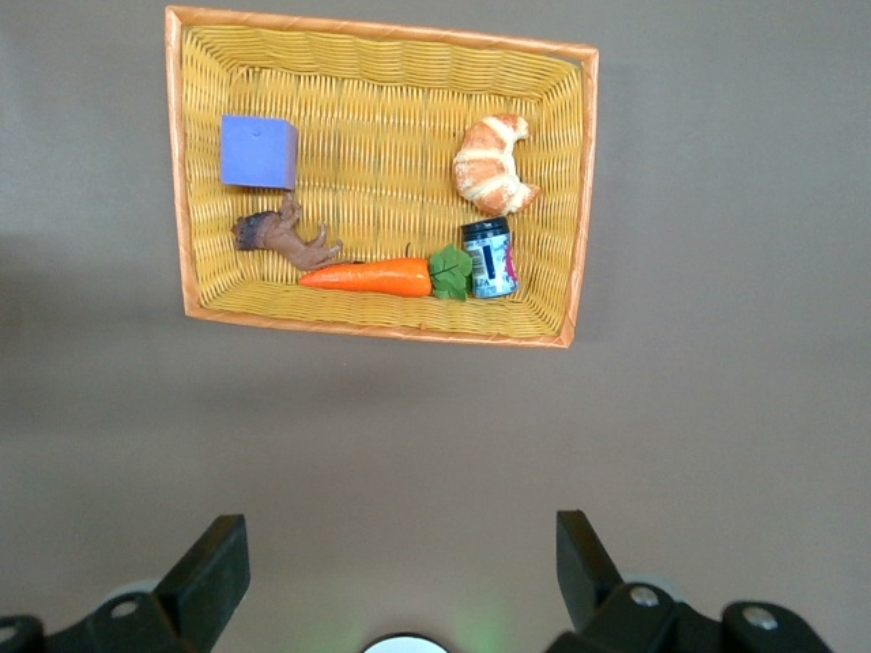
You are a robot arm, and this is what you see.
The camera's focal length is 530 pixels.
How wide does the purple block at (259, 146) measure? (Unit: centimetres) 6.6 cm
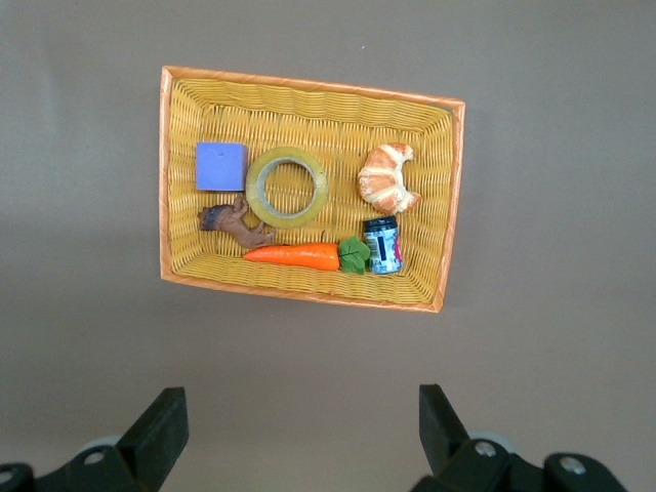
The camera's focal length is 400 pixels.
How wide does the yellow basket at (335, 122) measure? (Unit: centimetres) 39.2 cm
